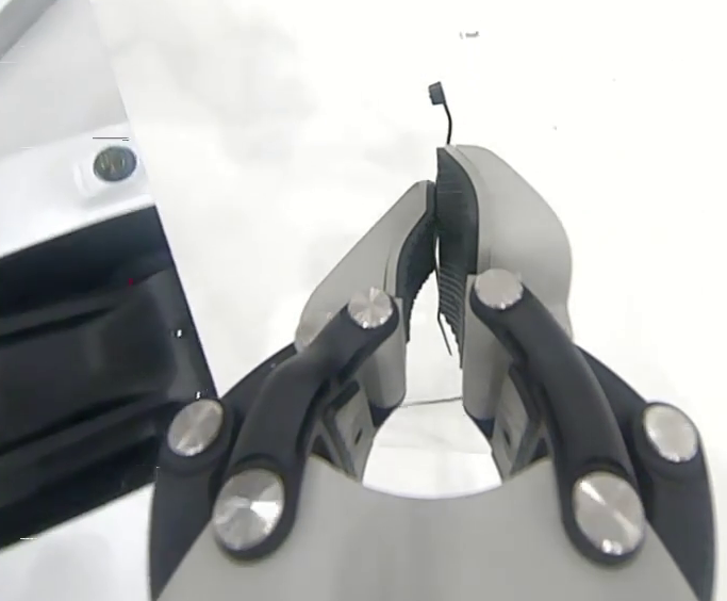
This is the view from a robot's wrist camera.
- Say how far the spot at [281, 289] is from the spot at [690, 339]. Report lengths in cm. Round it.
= 23
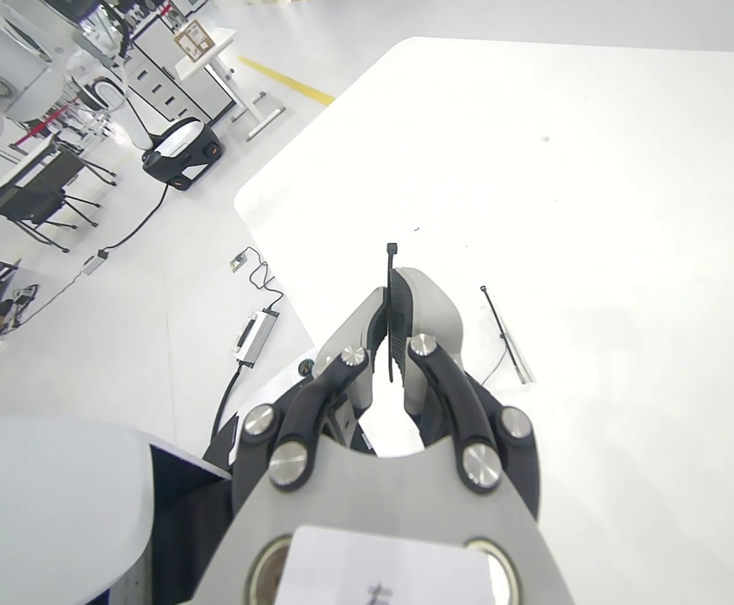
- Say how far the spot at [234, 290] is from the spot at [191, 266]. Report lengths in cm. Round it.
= 63
